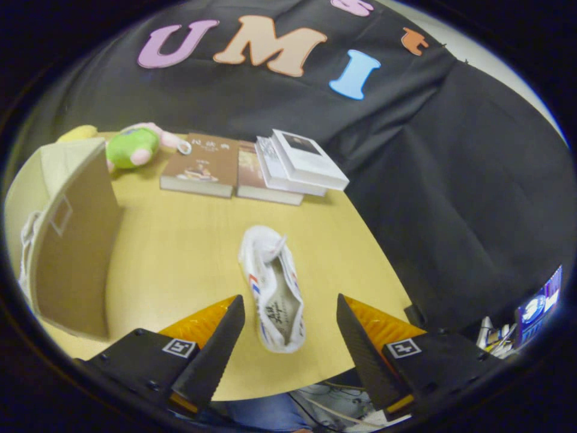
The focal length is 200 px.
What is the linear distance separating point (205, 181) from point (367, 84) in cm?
76.9

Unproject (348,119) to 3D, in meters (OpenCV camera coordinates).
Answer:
(0.246, -0.473, 0.711)

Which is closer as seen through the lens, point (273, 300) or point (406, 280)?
point (273, 300)

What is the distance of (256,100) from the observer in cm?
60.8

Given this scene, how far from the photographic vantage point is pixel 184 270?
27.3cm

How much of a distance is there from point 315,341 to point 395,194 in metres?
0.825

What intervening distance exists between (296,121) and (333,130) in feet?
0.532

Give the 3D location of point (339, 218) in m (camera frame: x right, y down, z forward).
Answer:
(0.139, 0.004, 0.522)

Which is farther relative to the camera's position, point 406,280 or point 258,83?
point 406,280

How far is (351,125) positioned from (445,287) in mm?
906

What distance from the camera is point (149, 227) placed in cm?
29.6

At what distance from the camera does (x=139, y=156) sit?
0.996ft

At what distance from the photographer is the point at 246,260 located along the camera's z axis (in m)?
0.282

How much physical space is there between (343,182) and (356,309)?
1.324ft

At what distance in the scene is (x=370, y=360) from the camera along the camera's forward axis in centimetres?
6.2

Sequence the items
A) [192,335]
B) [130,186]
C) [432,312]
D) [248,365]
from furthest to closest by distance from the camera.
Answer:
[432,312]
[130,186]
[248,365]
[192,335]

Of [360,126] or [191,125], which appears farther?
[360,126]

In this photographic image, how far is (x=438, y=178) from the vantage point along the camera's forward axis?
662 millimetres

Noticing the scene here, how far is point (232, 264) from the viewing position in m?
0.317

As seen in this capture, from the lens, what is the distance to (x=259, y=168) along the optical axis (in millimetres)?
489

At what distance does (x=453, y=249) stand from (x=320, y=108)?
0.858m

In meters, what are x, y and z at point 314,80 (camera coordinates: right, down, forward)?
(0.091, -0.595, 0.573)

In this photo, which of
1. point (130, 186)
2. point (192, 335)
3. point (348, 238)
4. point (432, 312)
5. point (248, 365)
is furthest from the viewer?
point (432, 312)
